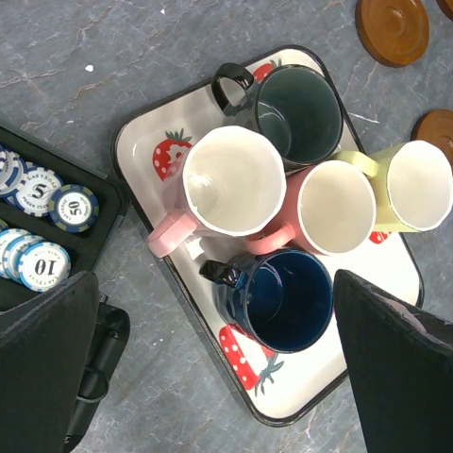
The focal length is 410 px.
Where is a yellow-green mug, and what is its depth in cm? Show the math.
Pixel: (408, 170)
Endpoints: (390, 148), (403, 232)
Apparent size = √((403 − 390)² + (232 − 148)²) = 85 px
Physical size ≈ 7.7 cm
Depth = focal length × physical size ÷ apparent size = 410 × 7.7 ÷ 85 = 37.1 cm
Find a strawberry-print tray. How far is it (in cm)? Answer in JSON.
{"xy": [283, 381], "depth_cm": 43.9}
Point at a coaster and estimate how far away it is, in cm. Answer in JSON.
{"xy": [391, 19], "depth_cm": 50.8}
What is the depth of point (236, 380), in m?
0.41
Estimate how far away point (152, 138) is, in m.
0.40
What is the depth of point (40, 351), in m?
0.10
